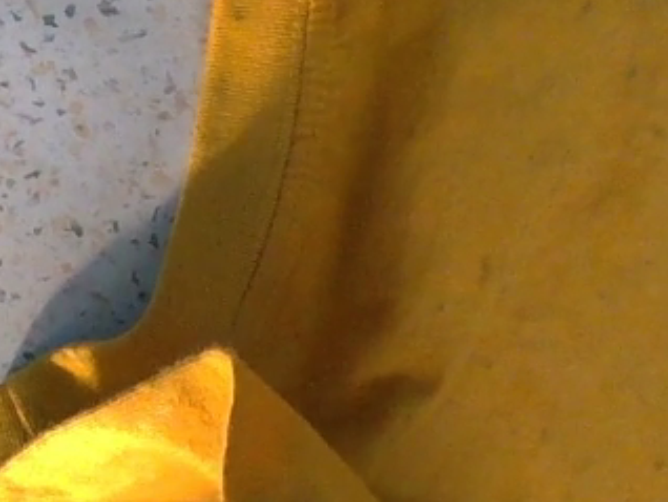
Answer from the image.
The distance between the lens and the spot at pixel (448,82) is 18.4 centimeters.
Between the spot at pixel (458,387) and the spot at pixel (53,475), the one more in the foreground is the spot at pixel (53,475).
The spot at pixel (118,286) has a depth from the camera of 17.9 centimeters.
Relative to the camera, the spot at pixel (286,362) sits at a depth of 18.1 centimeters.
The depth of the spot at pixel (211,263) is 17.5 centimeters.
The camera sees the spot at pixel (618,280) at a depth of 20.1 centimeters.
